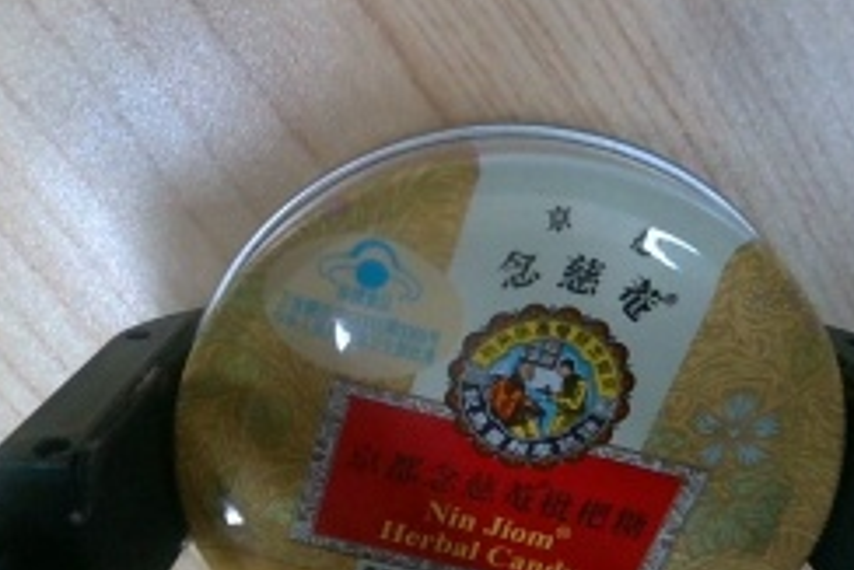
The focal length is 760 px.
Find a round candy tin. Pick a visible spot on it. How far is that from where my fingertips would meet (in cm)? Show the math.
Where the fingertips would meet: pixel (468, 369), depth ≈ 11.2 cm
Round candy tin: pixel (509, 410), depth ≈ 7.3 cm
Ahead = object depth − fingertip depth = 7.3 − 11.2 = -3.9 cm
Right of the fingertips ≈ 0.1 cm
Down from the fingertips ≈ 0.2 cm
Straight-line distance = √(ahead² + right² + down²) = √((-3.9)² + 0.1² + 0.2²) = 3.9 cm
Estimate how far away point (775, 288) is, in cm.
6.8
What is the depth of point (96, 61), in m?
0.087
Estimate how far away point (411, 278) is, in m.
0.069
